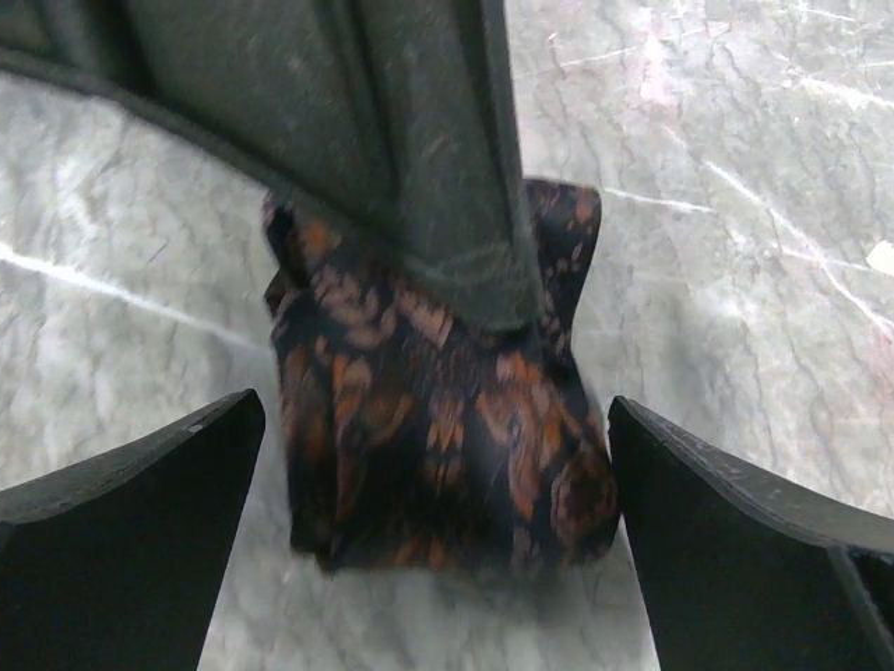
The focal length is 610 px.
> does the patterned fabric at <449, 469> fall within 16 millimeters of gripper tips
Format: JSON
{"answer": false}
